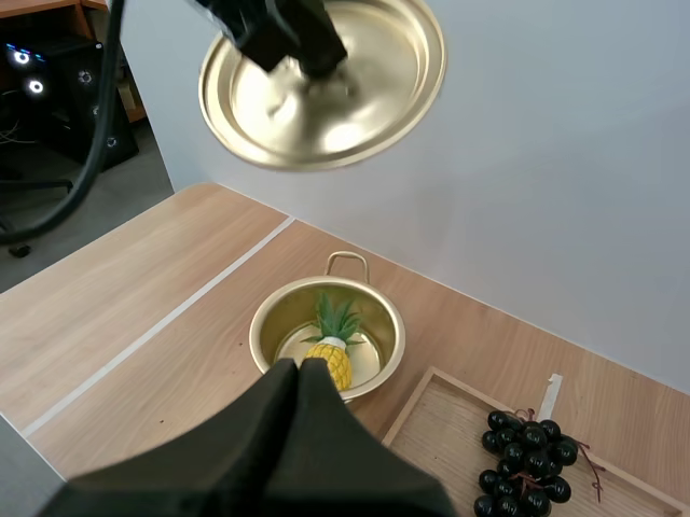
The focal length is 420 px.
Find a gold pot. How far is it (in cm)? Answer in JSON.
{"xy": [281, 327], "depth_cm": 50.4}
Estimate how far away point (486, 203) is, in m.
0.483
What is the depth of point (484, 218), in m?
0.497
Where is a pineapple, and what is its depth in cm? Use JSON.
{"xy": [336, 323], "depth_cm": 49.3}
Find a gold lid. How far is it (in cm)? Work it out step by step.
Pixel: (278, 119)
Opposite edges: (208, 124), (445, 47)
Span in the image = sqrt((445 - 208)**2 + (124 - 47)**2) = 249 px
Real span ~ 16.7 cm
Distance = focal length * real span / span in the image = 420 * 16.7 / 249 = 28.2 cm
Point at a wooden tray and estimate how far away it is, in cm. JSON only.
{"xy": [437, 431], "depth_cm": 43.4}
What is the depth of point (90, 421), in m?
0.442
